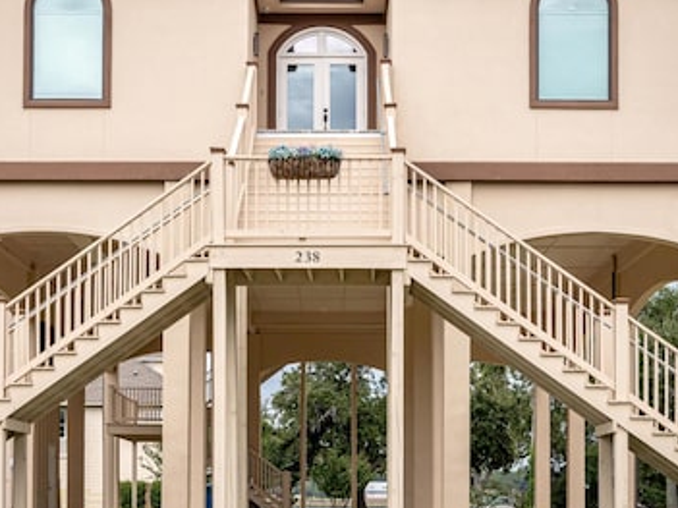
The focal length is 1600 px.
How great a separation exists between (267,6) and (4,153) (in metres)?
5.96

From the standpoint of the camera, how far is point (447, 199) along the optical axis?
72.0ft

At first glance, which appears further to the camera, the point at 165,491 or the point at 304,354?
the point at 304,354

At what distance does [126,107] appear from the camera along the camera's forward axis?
23992 millimetres

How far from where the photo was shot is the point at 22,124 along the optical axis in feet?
78.3

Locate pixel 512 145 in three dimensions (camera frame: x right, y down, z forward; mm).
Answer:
(2591, -1614, 23956)

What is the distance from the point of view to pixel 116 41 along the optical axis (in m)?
24.2

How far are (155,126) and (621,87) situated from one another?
701 cm

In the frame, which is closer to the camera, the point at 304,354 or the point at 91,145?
the point at 91,145

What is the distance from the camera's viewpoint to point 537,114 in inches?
948

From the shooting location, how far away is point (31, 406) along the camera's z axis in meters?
19.6

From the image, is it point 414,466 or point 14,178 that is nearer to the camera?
point 14,178

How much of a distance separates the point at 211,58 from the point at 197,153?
1495mm

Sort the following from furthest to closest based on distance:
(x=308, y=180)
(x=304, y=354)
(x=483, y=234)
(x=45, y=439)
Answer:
(x=304, y=354), (x=45, y=439), (x=483, y=234), (x=308, y=180)

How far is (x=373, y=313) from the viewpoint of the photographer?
32033mm

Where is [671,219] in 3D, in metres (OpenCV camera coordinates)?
(4.93, -0.52, 23.91)

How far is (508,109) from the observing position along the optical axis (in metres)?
24.1

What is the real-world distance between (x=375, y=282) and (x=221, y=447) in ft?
8.86

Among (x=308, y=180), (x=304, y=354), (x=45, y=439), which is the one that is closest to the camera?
(x=308, y=180)

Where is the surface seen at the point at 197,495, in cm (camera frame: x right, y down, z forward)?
(-202, 346, 2298)

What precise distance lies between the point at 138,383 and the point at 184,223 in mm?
42414

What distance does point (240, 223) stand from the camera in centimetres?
2135

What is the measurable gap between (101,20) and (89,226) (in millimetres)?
3194
